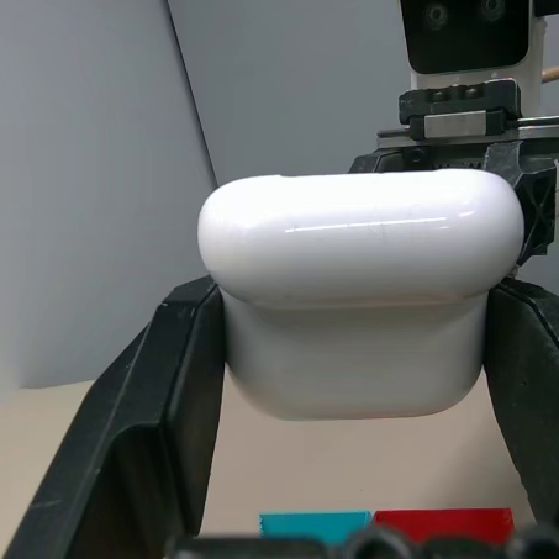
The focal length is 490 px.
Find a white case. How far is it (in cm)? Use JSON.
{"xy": [360, 291], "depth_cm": 7.6}
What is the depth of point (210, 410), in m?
0.08
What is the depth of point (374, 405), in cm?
9.0
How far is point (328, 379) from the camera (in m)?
0.09
